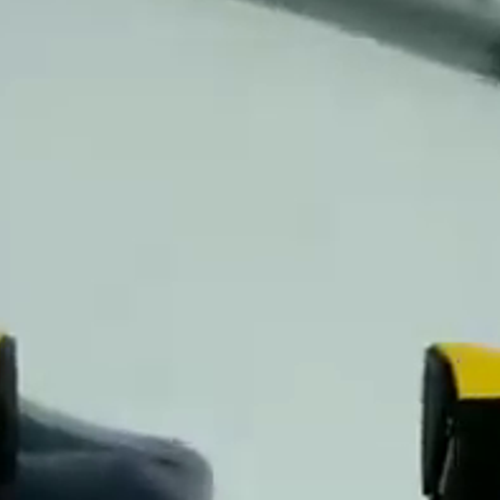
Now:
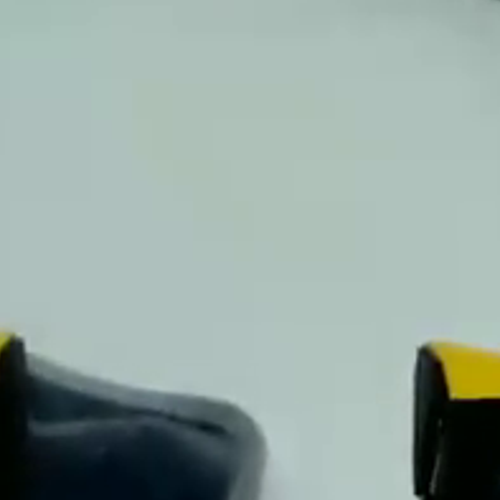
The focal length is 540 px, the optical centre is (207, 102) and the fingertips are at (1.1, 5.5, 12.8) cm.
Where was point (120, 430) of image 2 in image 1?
[89, 460]
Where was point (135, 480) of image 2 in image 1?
out of view
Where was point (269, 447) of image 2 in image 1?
[217, 479]
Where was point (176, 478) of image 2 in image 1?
out of view
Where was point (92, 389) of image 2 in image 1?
[64, 425]
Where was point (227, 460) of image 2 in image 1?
[181, 489]
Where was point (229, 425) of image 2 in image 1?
[184, 461]
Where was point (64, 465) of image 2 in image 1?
[40, 488]
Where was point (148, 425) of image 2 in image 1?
[113, 457]
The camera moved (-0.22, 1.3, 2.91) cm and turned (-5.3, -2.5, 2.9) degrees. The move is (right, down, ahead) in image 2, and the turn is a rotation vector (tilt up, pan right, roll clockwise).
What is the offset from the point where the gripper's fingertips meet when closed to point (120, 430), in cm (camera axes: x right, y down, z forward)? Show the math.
In image 1: (89, 460)
Lens distortion: too large to triangulate
Estimated depth ~ 15.2 cm
Right of the camera ~ -2.9 cm
Down from the camera ~ 10.8 cm
Offset = (right, down, depth) - fingertips = (-2.9, 10.8, 15.2) - (1.1, 5.5, 12.8) = (-4.0, 5.3, 2.4) cm
Between the fingers? no
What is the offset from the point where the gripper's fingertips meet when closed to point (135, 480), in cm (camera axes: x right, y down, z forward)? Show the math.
In image 1: out of view, so can't triangulate
Estimated depth ~ 13.4 cm
Right of the camera ~ -2.2 cm
Down from the camera ~ 11.6 cm
Offset = (right, down, depth) - fingertips = (-2.2, 11.6, 13.4) - (1.1, 5.5, 12.8) = (-3.3, 6.1, 0.6) cm
Between the fingers? no
